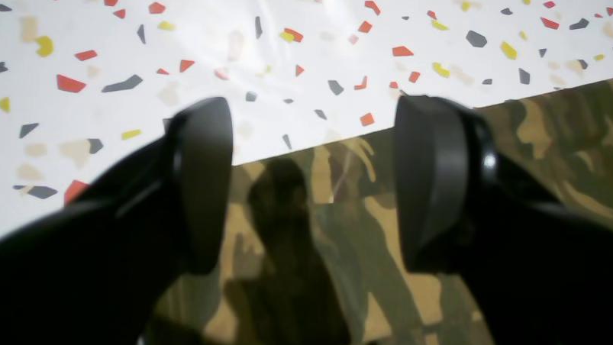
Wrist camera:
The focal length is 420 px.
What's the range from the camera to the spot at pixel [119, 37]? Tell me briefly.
Close to 22.3cm.
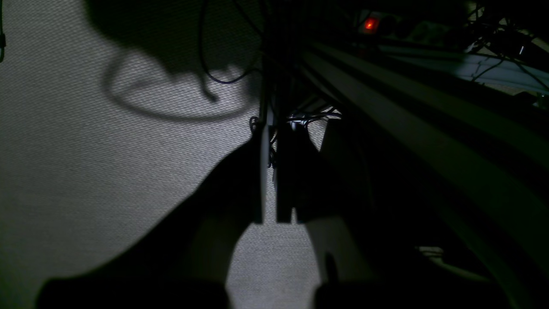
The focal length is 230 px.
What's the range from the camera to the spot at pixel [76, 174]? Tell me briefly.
Close to 65.7cm.
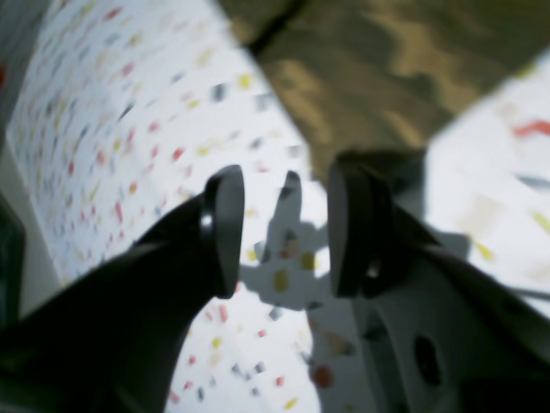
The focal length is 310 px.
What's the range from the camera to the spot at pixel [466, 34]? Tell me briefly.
Close to 13.7cm.
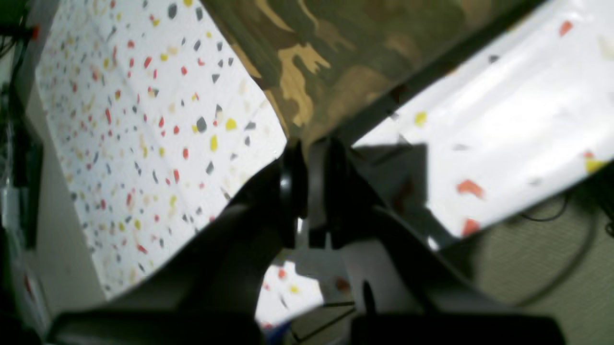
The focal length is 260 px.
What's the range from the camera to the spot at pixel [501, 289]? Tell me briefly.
Close to 69.5cm.
